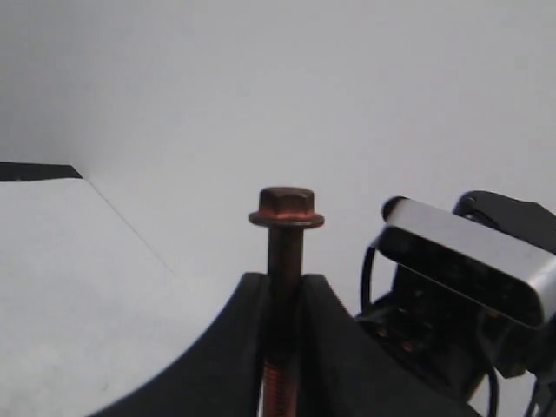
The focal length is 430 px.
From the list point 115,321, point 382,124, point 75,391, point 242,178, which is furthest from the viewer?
point 242,178

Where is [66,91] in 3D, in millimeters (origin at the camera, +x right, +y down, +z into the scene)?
(-406, -188, 828)

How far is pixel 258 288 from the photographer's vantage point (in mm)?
104

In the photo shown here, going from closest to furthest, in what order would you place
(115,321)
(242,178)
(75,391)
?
(75,391) → (115,321) → (242,178)

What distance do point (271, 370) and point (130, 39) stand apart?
2.562 ft

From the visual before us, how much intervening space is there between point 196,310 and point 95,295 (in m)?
0.20

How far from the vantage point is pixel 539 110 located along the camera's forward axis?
60.0 centimetres

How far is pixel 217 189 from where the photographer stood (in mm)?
766

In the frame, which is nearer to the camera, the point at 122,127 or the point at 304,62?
the point at 304,62

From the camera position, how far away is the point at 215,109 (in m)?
0.75

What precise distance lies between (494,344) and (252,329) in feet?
0.64

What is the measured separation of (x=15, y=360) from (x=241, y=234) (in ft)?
1.26

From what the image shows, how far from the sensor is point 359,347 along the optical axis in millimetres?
80

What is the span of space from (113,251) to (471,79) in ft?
2.06

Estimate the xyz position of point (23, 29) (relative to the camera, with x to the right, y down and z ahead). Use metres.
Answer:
(-0.491, -0.310, 0.834)

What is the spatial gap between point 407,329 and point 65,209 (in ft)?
2.22

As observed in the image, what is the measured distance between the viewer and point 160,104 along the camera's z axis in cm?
77.9

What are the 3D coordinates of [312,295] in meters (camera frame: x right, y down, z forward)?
(0.008, 0.025, 0.101)

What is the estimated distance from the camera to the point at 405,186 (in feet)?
2.17

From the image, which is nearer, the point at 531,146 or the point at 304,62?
the point at 531,146

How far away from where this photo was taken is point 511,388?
67.2 centimetres

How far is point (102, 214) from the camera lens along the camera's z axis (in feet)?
2.63
